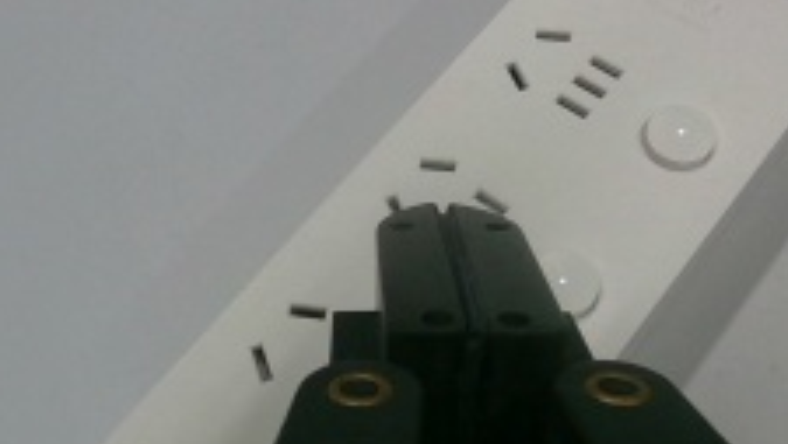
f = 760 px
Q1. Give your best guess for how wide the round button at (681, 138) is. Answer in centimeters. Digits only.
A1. 1.5

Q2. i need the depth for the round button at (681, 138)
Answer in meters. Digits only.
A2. 0.159

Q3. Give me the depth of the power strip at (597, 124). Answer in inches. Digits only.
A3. 6.4

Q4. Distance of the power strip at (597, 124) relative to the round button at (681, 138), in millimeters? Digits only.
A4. 18

